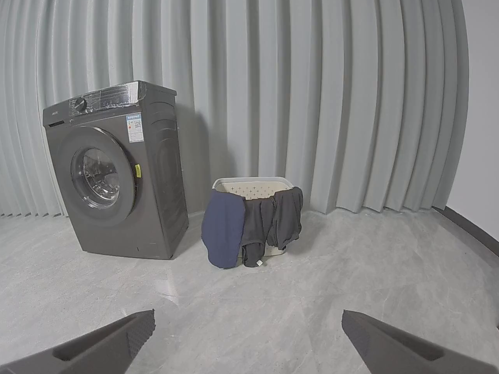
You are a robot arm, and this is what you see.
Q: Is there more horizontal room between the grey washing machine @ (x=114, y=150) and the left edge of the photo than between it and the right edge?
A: no
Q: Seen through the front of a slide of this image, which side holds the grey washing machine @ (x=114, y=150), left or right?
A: left
